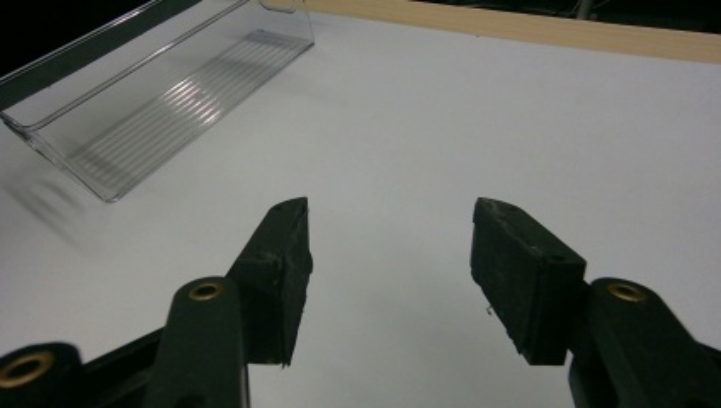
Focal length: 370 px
How far away does the surface at 437,289 sit from the point where this was shot, in centimeters? Tell me briefly. Answer: Around 19.2 cm.
How far away does the surface at 665,179 sit from the point where this was shot, in centimeters? Tell me briefly. Answer: Around 21.3 cm.
How far away does the surface at 516,294 sit from the point where this was shot, in centimeters? Tell me briefly. Answer: Around 7.9 cm.
How far away does the surface at 437,342 sit from the point where this was shot, in centimeters? Tell me briefly. Answer: Around 17.5 cm.
How far away does the surface at 99,189 sit from the point where this was shot, in centimeters? Tell me briefly. Answer: Around 28.0 cm.
How far away does the surface at 495,368 sit from the point where this was shot, in centimeters? Tell me briefly. Answer: Around 16.4 cm.
Camera-to-surface at 385,374 range, in centimeters? Tell me briefly. Answer: The surface at 385,374 sits about 16.9 cm away.
How long would a straight line from the surface at 385,374 to the surface at 437,289 be, in centimeters? Tell me briefly. Answer: It comes to 5.0 cm.
